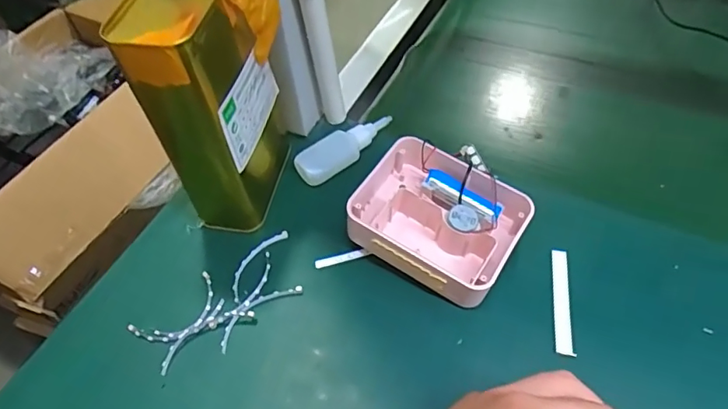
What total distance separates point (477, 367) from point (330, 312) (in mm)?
122

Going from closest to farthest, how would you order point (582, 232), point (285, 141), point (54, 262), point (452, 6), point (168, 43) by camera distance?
point (168, 43) → point (582, 232) → point (285, 141) → point (452, 6) → point (54, 262)

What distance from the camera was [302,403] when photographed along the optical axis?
1.279 ft

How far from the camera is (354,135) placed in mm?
509

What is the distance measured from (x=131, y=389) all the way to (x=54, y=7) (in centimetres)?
121.0

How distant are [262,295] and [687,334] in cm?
32.8

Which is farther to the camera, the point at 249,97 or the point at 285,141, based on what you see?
the point at 285,141

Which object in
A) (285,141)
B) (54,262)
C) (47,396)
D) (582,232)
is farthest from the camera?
(54,262)

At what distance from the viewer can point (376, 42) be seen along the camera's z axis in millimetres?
754

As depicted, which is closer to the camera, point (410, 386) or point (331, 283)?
point (410, 386)

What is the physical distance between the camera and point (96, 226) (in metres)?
1.073

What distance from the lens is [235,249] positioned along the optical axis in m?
0.462

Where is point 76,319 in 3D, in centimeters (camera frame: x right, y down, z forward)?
(-22.6, 9.0, 41.7)

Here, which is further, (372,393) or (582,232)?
(582,232)

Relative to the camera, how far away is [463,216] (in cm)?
42.1

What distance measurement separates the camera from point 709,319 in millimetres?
398

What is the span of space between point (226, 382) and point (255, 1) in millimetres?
281

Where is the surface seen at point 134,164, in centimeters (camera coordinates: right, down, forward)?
(-48.5, -8.5, 112.0)

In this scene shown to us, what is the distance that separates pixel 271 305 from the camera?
431 mm

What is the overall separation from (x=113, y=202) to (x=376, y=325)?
33.87 inches

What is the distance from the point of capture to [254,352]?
1.350ft

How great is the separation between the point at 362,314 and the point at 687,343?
24.4 cm

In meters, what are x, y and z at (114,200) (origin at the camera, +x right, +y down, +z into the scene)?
(-0.516, -0.009, 1.096)
